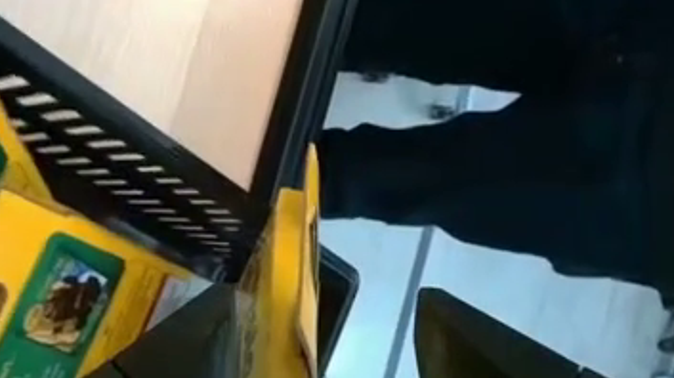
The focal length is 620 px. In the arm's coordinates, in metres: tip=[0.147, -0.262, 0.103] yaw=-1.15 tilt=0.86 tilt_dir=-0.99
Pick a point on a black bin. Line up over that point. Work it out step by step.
Black bin: pixel (126, 159)
Spot straight below the gripper: (95, 240)
Offset right in the picture ≈ 0.013 m
Offset up in the picture ≈ 0.018 m
Picture right, in the arm's axes = (cos(yaw), sin(yaw)) = (cos(-1.15), sin(-1.15)) = (0.408, -0.913)
Picture up, in the arm's axes = (-sin(yaw), cos(yaw)) = (0.913, 0.408)
Move = offset right * picture right + offset up * picture up = 0.013 * (0.408, -0.913) + 0.018 * (0.913, 0.408) = (0.022, -0.005) m
Goal = tip + move = (0.147, -0.262) + (0.022, -0.005) = (0.169, -0.267) m
Distance to move = sqrt(0.022^2 + (-0.005)^2) = 0.023 m
Already lined up (within 0.02 m)? 0.023 >= 0.02, so no
